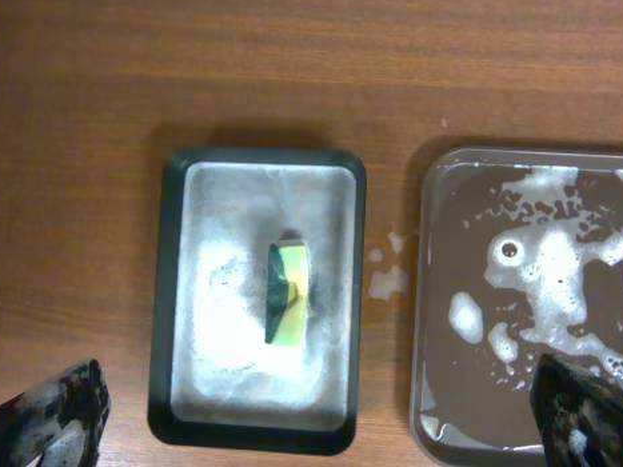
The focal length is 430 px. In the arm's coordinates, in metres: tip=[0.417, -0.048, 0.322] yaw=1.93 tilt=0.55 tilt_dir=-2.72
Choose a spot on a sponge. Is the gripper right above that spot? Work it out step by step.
Sponge: at (287, 300)
Going straight down, the gripper lands at: (334, 294)
Offset right in the picture ≈ -0.040 m
Offset up in the picture ≈ -0.004 m
Picture right, in the arm's axes = (cos(yaw), sin(yaw)) = (cos(1.93), sin(1.93)) = (-0.352, 0.936)
Picture up, in the arm's axes = (-sin(yaw), cos(yaw)) = (-0.936, -0.352)
Move = offset right × picture right + offset up × picture up = -0.040 × (-0.352, 0.936) + (-0.004) × (-0.936, -0.352) = (0.018, -0.036) m
Goal = tip + move = (0.417, -0.048) + (0.018, -0.036) = (0.435, -0.084) m
Length of the move = √(0.018² + (-0.036)²) = 0.040 m
Lined up (within 0.02 m)? 0.040 ≥ 0.02, so no
